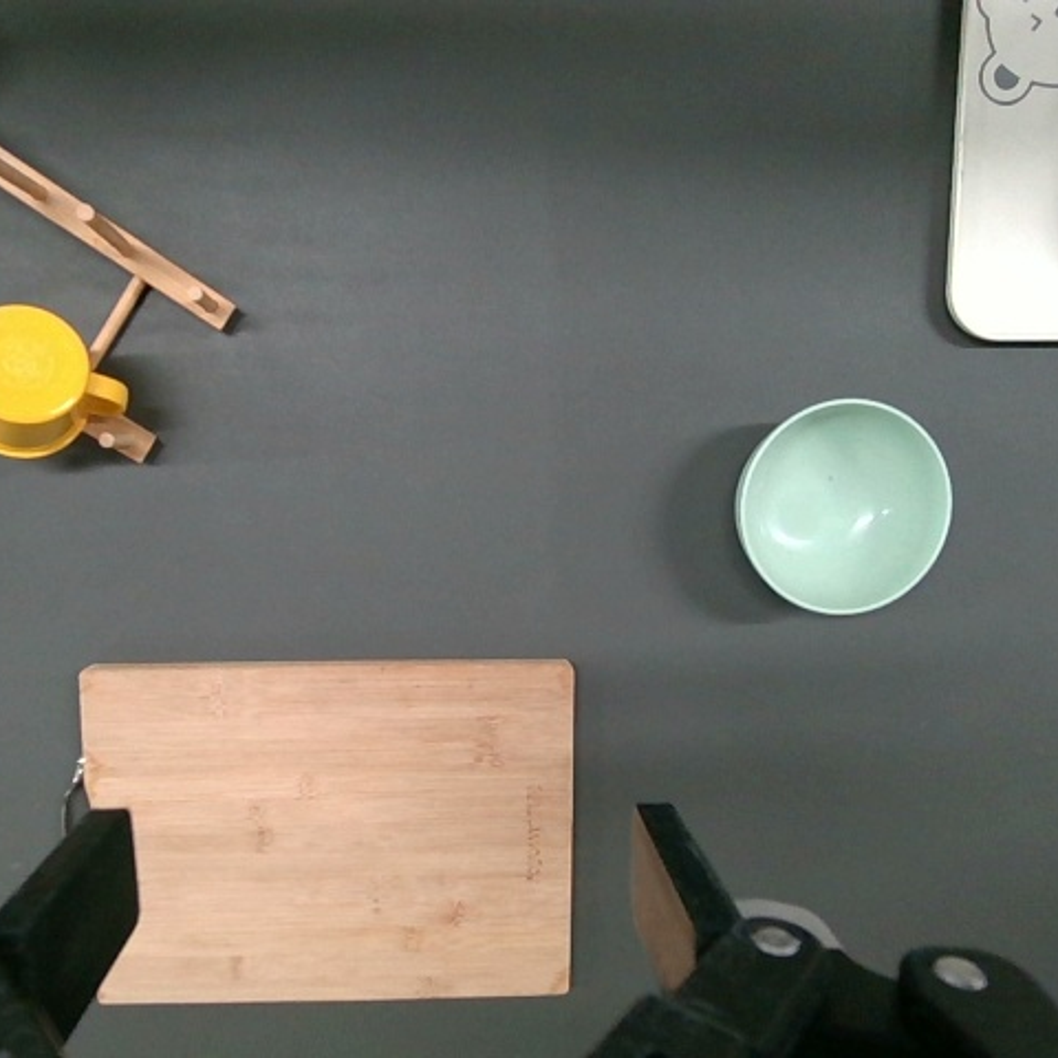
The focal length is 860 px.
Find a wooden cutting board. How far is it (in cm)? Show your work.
Location: (353, 825)
Endpoints: (326, 664), (330, 999)
Span in the image = √((330 − 326)² + (999 − 664)²) = 335 px
Physical span ≈ 24.0 cm
Depth = focal length × physical span / span in the image = 860 × 24.0 / 335 = 61.6 cm
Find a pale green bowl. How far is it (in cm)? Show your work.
Location: (843, 490)
Endpoints: (768, 583), (923, 429)
Span in the image = √((923 − 768)² + (583 − 429)²) = 218 px
Physical span ≈ 13.5 cm
Depth = focal length × physical span / span in the image = 860 × 13.5 / 218 = 53.3 cm
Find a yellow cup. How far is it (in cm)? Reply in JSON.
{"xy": [25, 386], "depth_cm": 45.9}
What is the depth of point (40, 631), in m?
0.579
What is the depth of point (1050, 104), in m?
0.565
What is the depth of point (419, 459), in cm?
57.6
